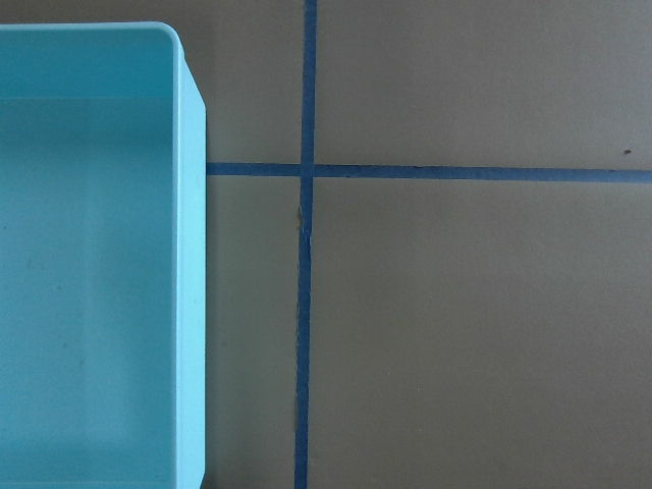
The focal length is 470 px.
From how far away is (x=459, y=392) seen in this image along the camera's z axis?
0.380 m

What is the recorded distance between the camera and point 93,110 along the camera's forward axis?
0.377 metres

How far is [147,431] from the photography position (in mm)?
372

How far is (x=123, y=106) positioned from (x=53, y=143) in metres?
0.063

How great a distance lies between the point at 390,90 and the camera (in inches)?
15.15

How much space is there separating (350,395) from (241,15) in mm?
320

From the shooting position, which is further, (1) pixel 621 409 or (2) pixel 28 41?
(1) pixel 621 409

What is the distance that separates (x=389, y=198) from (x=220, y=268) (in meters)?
0.148

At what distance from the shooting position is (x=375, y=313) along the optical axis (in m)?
0.380

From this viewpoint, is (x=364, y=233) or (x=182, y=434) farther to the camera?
(x=364, y=233)

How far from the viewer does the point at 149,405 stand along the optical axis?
0.372m

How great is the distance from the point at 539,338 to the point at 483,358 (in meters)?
0.049

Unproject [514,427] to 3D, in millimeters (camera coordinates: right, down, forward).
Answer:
(152, 149, 380)

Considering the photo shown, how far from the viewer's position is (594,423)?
38.1 centimetres

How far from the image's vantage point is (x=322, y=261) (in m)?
0.380

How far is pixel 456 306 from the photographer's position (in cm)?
38.1

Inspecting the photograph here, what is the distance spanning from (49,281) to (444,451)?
343 mm

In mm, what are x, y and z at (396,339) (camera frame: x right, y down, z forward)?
(56, 78, 380)

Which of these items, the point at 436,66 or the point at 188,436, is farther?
the point at 436,66

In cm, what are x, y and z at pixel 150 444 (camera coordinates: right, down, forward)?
(-14.0, 15.9, 37.1)

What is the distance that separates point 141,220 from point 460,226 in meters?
0.257
